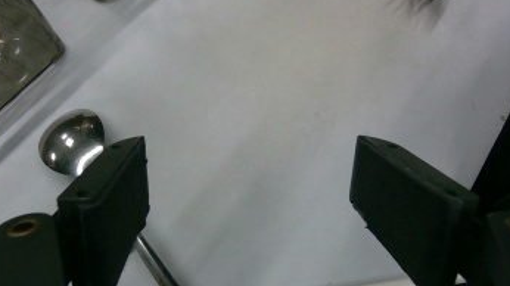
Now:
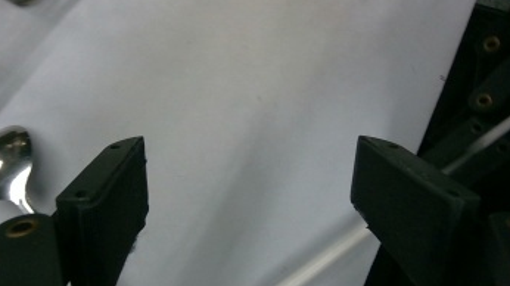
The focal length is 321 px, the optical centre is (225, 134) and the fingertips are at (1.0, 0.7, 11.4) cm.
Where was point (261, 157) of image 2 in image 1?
[313, 170]
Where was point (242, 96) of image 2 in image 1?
[300, 111]
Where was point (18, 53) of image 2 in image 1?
[92, 44]
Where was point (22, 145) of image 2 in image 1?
[91, 127]
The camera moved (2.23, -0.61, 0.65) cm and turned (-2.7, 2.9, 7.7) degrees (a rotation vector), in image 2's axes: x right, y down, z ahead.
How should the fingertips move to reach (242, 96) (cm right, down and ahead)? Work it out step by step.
In image 1: (300, 111)
Lens distortion: small
Without the rotation = (300, 111) rotated by (2.7, -2.9, -7.7) degrees = (279, 87)
Disparity in x = 279 − 242 = 37 px
Pixels from centre = 279 − 225 = 54 px
Depth = (focal length × move right − pixels from centre × move ahead) ÷ disparity = (321 × 2.23 − 54 × 0.65) ÷ 37 = (715.83 − 35.1) ÷ 37 = 680.73 ÷ 37 = 18.4 cm
Right of the camera = (x − centre x) × depth ÷ focal length = (242 − 225) × 18.4 ÷ 321 = 1.0 cm
Down from the camera = (y − centre y) × depth ÷ focal length = (96 − 134) × 18.4 ÷ 321 = -2.2 cm
From the fingertips = (right, down, depth) − fingertips = (1.0, -2.2, 18.4) − (1.0, 0.7, 11.4) = (0.0, -2.9, 7.0) cm
Is that point where the fingertips would close? no
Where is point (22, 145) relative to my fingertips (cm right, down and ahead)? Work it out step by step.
In image 1: (91, 127)
Lens distortion: small
Without the rotation = (91, 127) rotated by (2.7, -2.9, -7.7) degrees = (71, 131)
Disparity in x = 71 − 22 = 49 px
Pixels from centre = 71 − 225 = -154 px
Depth = (focal length × move right − pixels from centre × move ahead) ÷ disparity = (321 × 2.23 − (-154) × 0.65) ÷ 49 = (715.83 − (-100.1)) ÷ 49 = 815.93 ÷ 49 = 16.7 cm
Right of the camera = (x − centre x) × depth ÷ focal length = (22 − 225) × 16.7 ÷ 321 = -10.6 cm
Down from the camera = (y − centre y) × depth ÷ focal length = (145 − 134) × 16.7 ÷ 321 = 0.6 cm
From the fingertips = (right, down, depth) − fingertips = (-10.6, 0.6, 16.7) − (1.0, 0.7, 11.4) = (-11.6, -0.1, 5.3) cm
Is that point where the fingertips would close? no
